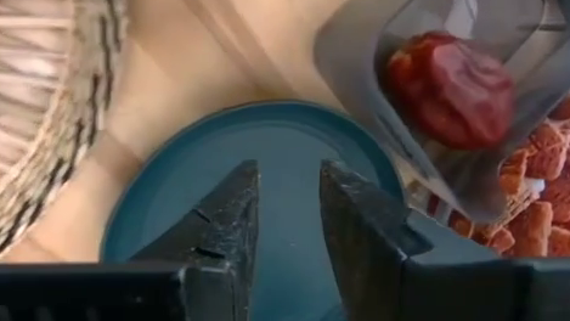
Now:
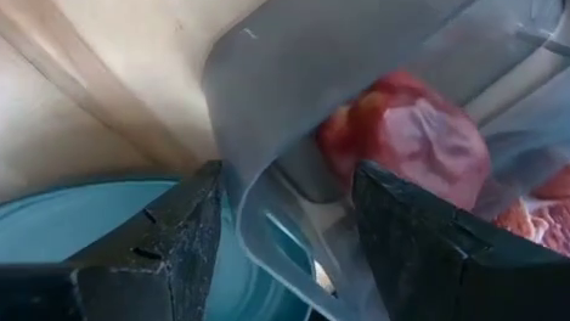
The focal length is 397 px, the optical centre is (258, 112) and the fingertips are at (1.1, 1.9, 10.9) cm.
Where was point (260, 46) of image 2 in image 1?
[348, 24]
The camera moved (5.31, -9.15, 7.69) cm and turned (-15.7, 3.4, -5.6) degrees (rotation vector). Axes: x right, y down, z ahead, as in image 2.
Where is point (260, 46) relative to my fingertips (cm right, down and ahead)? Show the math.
In image 1: (348, 24)
Lens distortion: small
Without the rotation = (348, 24) rotated by (15.7, -3.4, 5.6) degrees = (346, -89)
Disparity in y = -89 - 46 = -135 px
Pixels from centre = -89 - 112 = -201 px
Depth = (focal length * move down - pixels from centre * move ahead) / disparity = (397 * (-9.15) - (-201) * 7.69) / (-135) = (-3632.55 - (-1545.69)) / (-135) = -2086.86 / (-135) = 15.5 cm
Right of the camera = (x - centre x) * depth / focal length = (260 - 258) * 15.5 / 397 = 0.1 cm
Down from the camera = (y - centre y) * depth / focal length = (46 - 112) * 15.5 / 397 = -2.6 cm
Offset = (right, down, depth) - fingertips = (0.1, -2.6, 15.5) - (1.1, 1.9, 10.9) = (-1.0, -4.5, 4.6) cm
Would the fingertips close on that exact spot? no
